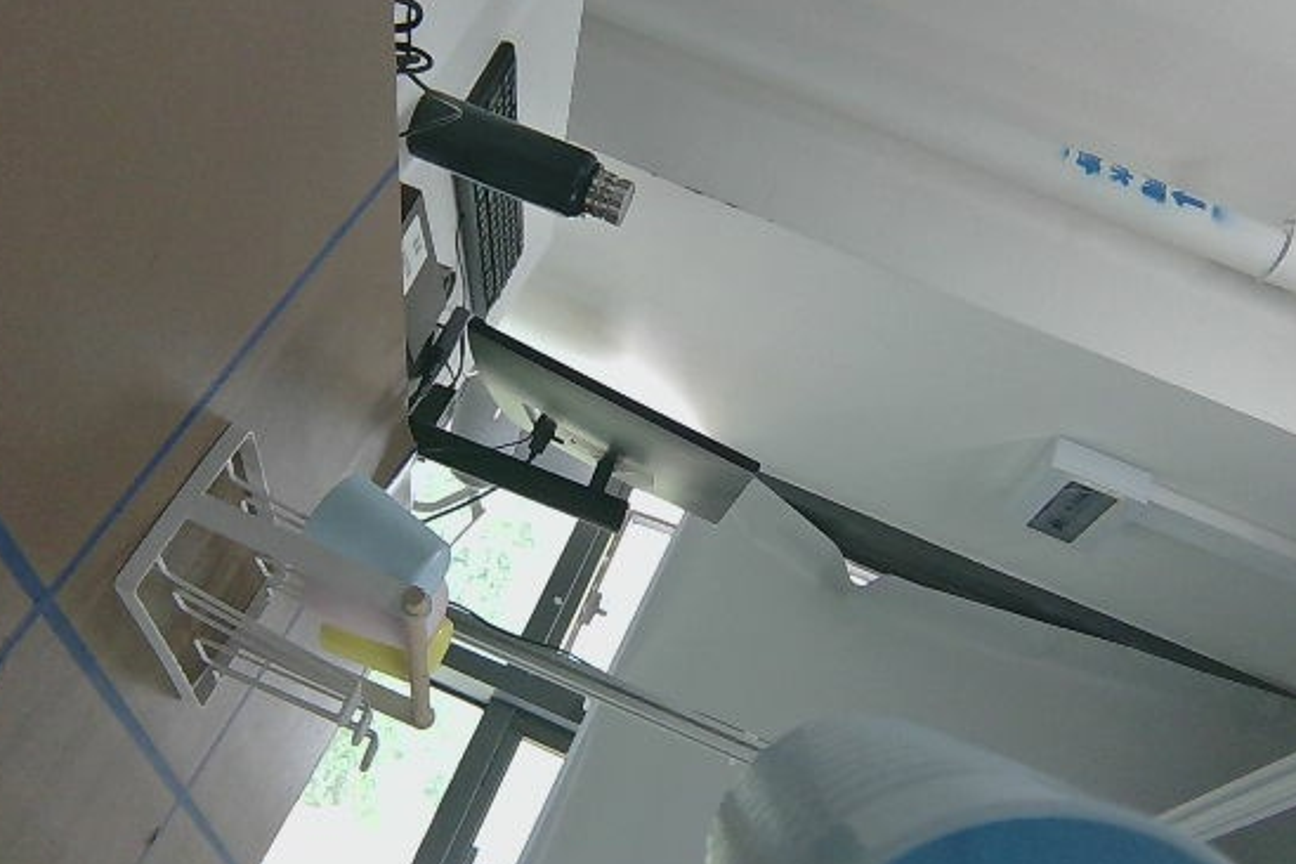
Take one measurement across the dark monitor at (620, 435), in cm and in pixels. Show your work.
Physical size ≈ 31.3 cm
Opposite edges: (476, 361), (738, 496)
Size in pixels = sqrt((738 - 476)^2 + (496 - 361)^2) = 295 px
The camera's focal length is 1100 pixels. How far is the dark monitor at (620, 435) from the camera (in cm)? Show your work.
Depth = focal length * physical size / size in pixels = 1100 * 31.3 / 295 = 116.7 cm
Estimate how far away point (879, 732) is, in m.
0.208
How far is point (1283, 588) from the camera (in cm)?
273.5
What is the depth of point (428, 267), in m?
1.101
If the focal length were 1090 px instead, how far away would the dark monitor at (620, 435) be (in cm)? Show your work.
Depth = focal length * physical size / size in pixels = 1090 * 31.3 / 295 = 115.7 cm
